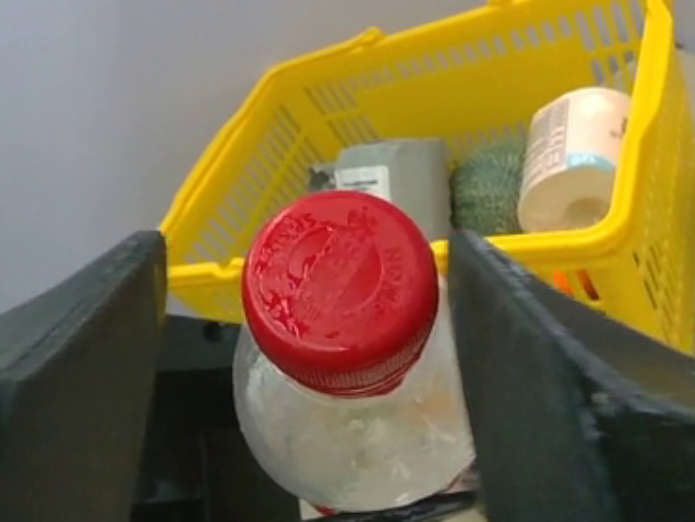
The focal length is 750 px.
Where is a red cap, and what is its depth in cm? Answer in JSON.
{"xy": [340, 280], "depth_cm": 11.9}
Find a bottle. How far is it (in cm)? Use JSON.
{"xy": [337, 445], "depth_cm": 17.1}
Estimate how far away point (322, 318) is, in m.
0.12
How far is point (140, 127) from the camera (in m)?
0.82
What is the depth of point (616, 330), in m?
0.09
